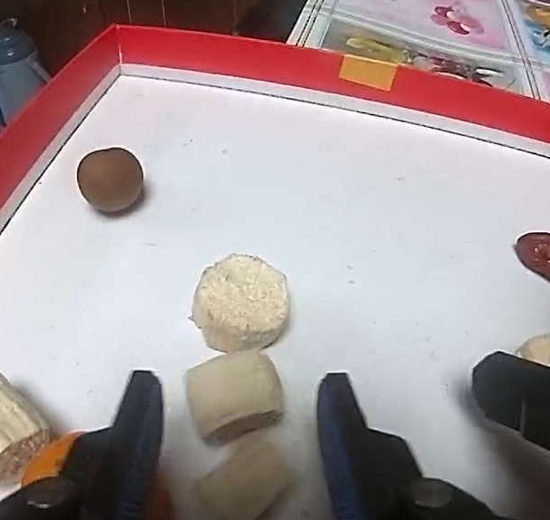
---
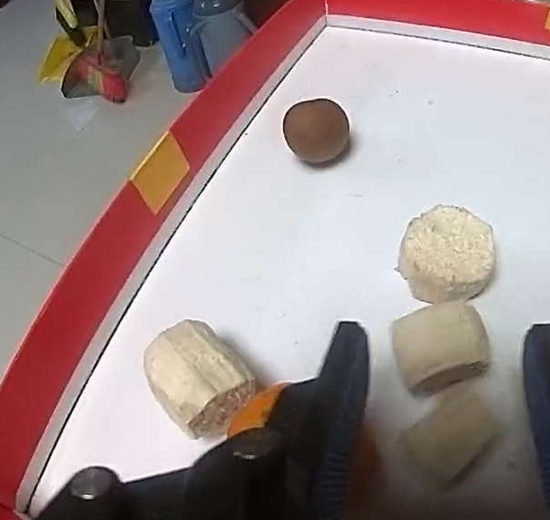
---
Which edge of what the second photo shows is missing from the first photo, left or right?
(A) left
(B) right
(A)
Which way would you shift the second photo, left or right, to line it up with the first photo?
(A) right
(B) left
(B)
